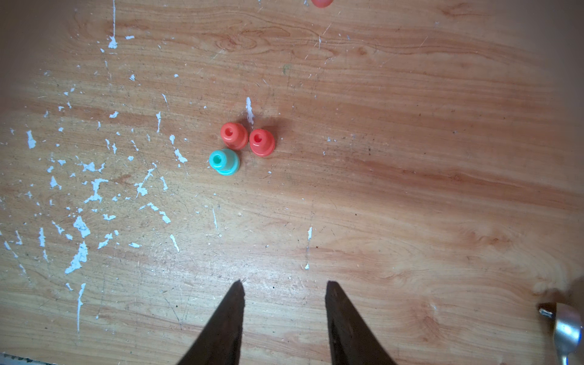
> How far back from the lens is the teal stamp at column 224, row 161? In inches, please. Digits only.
7.5
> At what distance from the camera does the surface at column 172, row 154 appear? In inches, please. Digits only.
9.0
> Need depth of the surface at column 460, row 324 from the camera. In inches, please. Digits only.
8.4
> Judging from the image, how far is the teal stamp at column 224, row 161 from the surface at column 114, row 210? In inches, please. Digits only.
5.8
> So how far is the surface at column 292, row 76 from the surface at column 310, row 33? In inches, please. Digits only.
1.9
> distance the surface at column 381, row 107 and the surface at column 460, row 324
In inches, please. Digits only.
9.0
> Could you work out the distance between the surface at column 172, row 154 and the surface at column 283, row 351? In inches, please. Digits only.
9.2
